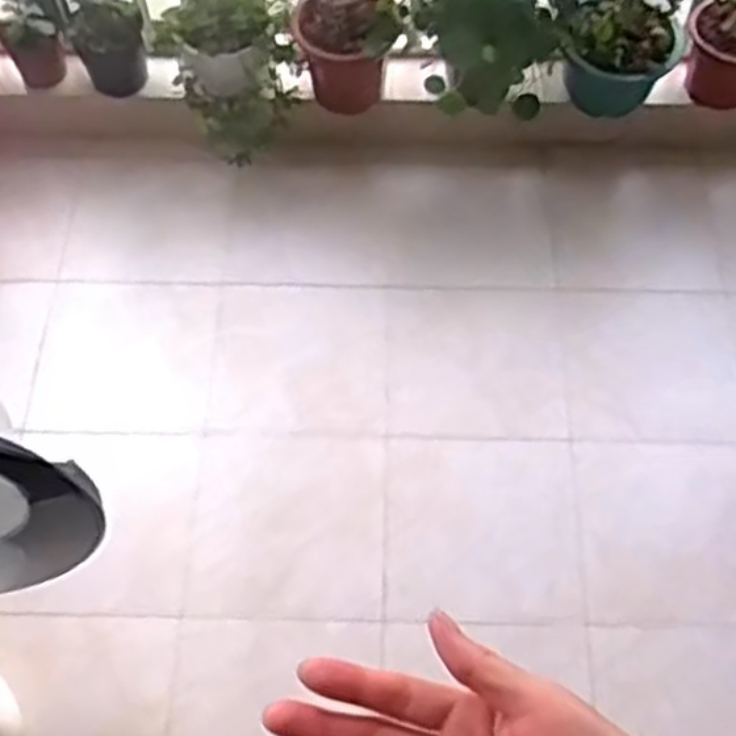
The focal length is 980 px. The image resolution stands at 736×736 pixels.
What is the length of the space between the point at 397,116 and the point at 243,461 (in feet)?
2.319

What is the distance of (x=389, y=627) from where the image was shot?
1.444 meters

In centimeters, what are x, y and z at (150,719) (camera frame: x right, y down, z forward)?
(-30.5, 49.2, 137.9)

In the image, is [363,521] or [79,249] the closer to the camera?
[363,521]

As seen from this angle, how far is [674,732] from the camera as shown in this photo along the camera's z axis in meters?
1.373

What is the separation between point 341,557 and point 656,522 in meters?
0.490

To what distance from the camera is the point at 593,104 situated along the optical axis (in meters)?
1.728

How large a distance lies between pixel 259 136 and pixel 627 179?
2.325 feet

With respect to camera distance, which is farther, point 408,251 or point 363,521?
point 408,251

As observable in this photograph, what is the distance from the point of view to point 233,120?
1.752 metres

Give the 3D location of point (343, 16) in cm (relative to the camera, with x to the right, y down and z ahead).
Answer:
(-4.1, -59.8, 165.7)

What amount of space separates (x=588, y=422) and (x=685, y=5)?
70.7cm

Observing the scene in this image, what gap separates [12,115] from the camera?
1.820 m

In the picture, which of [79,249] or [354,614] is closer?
[354,614]

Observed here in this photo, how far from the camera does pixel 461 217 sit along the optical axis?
5.861 feet

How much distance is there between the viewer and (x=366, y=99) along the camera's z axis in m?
1.773

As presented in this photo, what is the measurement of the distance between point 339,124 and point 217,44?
264 millimetres

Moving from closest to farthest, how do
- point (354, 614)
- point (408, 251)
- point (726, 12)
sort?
point (354, 614) < point (726, 12) < point (408, 251)

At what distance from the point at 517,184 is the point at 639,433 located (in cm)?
49.5

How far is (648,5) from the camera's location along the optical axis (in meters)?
1.614

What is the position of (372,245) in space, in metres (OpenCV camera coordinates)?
(0.009, -0.237, 1.885)

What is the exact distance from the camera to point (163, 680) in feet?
4.608

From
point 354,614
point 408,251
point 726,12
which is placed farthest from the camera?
point 408,251
